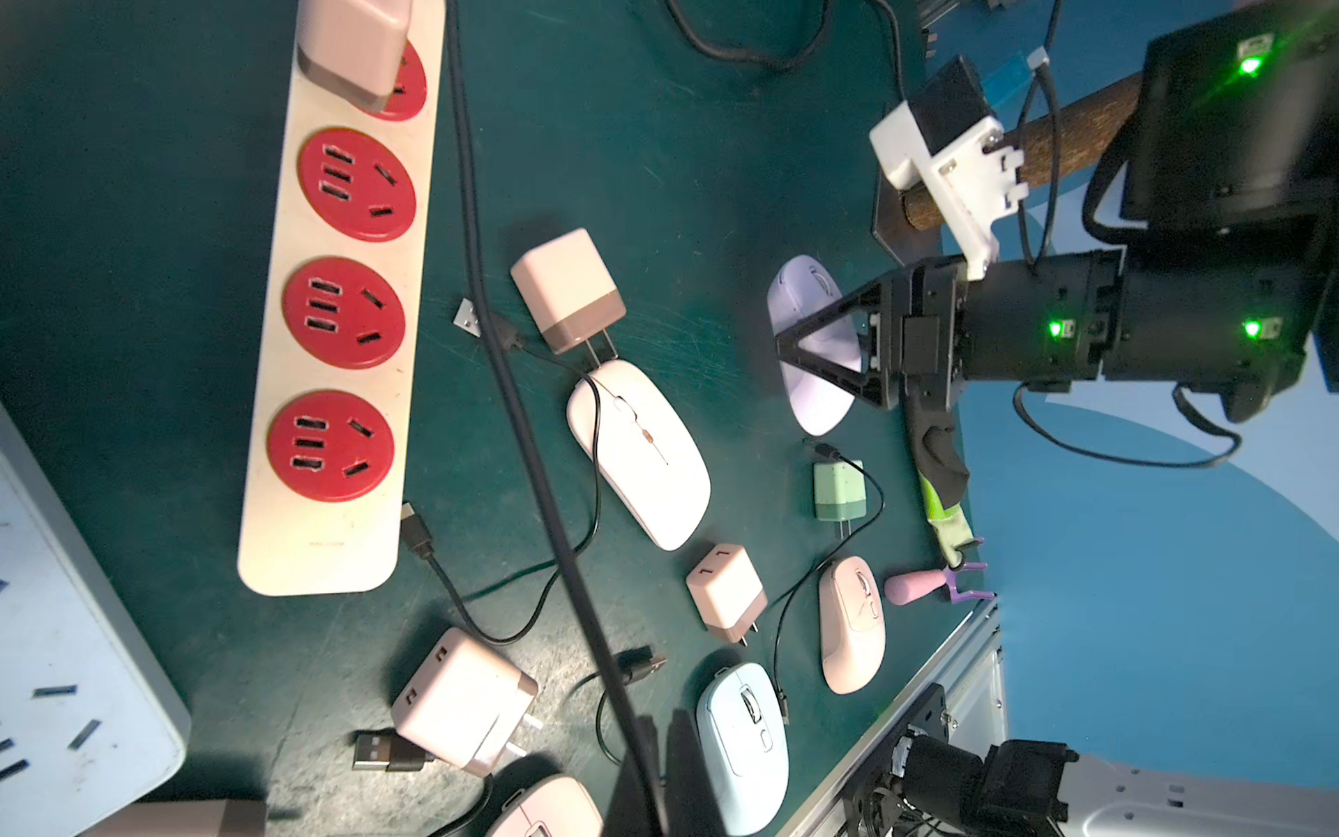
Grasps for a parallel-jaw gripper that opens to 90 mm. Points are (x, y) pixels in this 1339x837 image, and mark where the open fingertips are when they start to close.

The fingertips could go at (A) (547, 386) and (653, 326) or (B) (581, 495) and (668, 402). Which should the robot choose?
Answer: B

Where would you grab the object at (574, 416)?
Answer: [[622, 556], [704, 444]]

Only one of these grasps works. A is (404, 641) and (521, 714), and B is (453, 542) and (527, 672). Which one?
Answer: A

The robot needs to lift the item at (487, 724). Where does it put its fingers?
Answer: [[395, 631], [501, 763]]

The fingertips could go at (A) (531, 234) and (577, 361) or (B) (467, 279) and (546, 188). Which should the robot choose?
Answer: A

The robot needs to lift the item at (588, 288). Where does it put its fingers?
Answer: [[478, 290], [631, 300]]

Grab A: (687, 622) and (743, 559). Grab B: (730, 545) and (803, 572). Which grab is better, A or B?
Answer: A

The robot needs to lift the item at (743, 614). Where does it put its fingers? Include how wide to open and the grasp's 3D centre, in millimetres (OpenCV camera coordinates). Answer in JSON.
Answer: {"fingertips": [[696, 528], [732, 650]], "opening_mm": 85, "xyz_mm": [36, 84, 307]}

